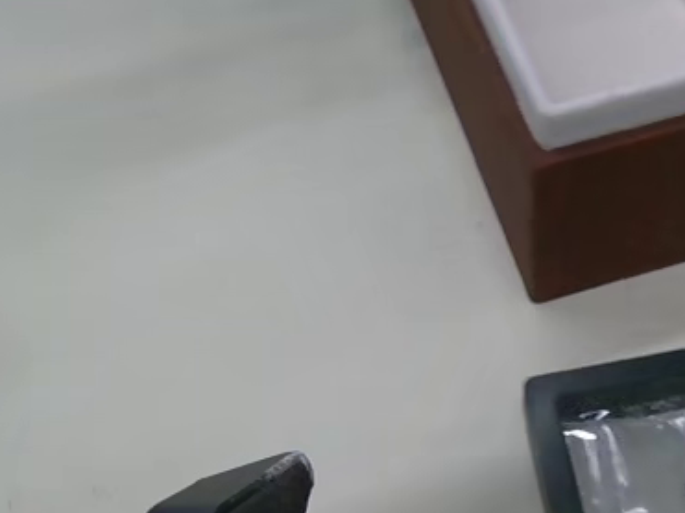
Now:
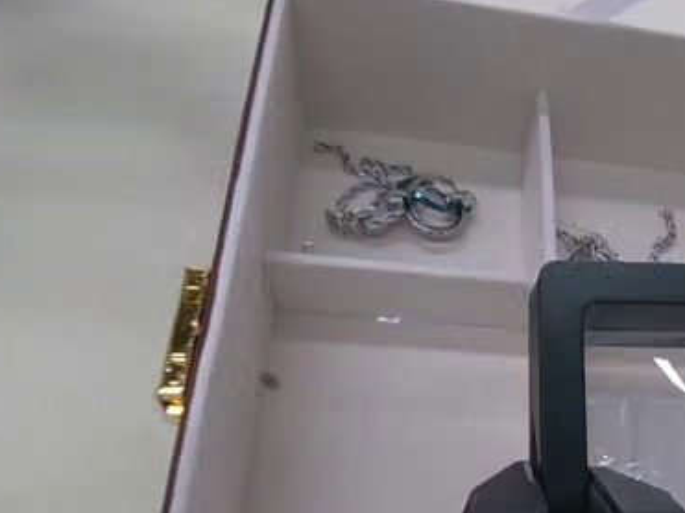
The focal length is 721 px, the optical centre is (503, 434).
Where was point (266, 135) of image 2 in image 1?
out of view
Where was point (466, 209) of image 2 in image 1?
out of view
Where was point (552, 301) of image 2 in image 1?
moved
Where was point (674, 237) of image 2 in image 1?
out of view
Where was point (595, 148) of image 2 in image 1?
out of view
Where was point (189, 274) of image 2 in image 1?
out of view
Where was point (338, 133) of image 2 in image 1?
out of view
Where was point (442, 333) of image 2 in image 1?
out of view
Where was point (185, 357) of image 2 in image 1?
out of view
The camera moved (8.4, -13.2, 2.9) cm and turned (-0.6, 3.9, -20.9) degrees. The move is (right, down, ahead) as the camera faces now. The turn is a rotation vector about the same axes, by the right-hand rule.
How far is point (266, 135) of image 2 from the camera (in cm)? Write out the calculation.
Match in image 1: out of view, so can't triangulate
Depth by eye ≈ 18.1 cm
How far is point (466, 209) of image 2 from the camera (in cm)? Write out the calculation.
Match in image 1: out of view, so can't triangulate
Depth by eye ≈ 23.4 cm
